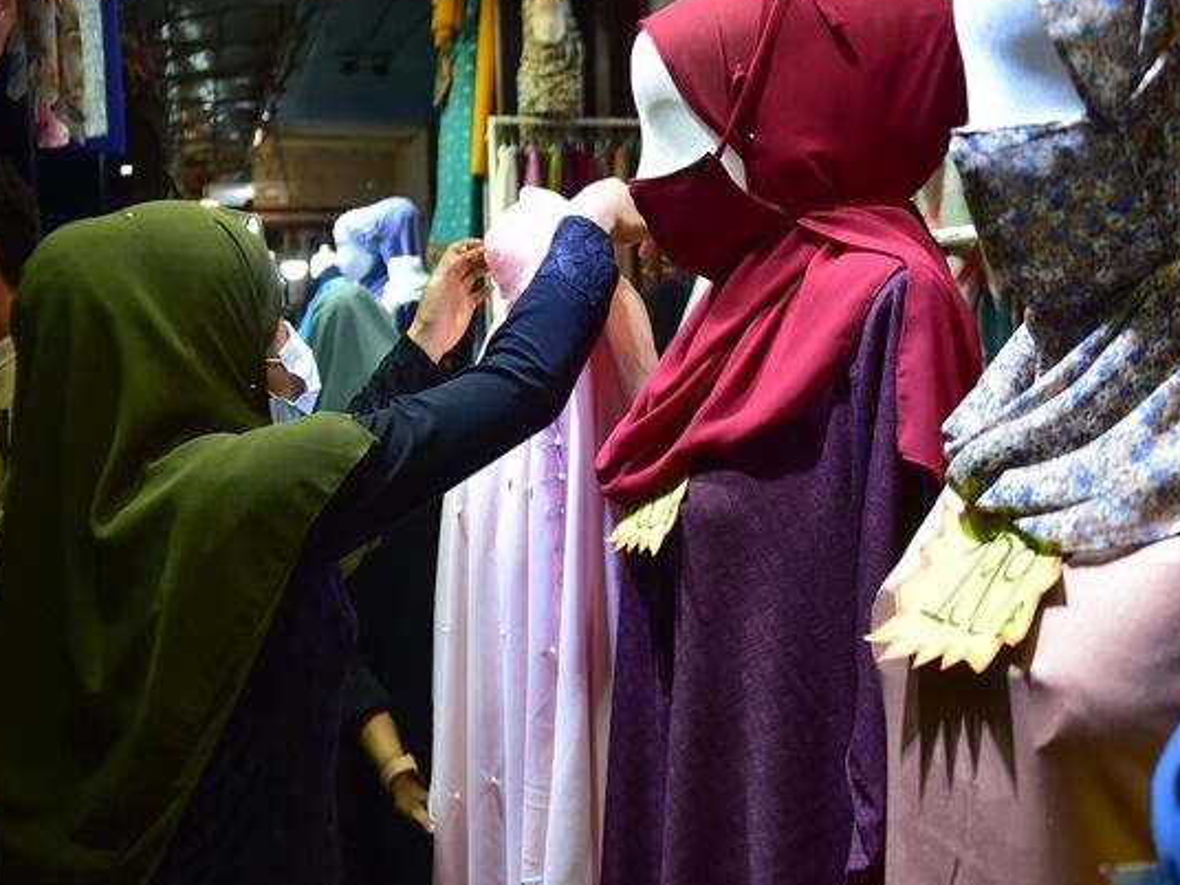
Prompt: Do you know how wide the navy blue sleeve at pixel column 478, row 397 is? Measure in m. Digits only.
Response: 0.15

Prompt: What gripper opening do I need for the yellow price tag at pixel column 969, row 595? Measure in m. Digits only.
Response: 0.10

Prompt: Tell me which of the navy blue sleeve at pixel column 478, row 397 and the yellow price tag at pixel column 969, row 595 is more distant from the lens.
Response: navy blue sleeve

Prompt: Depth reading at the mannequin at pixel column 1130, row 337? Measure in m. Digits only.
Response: 1.39

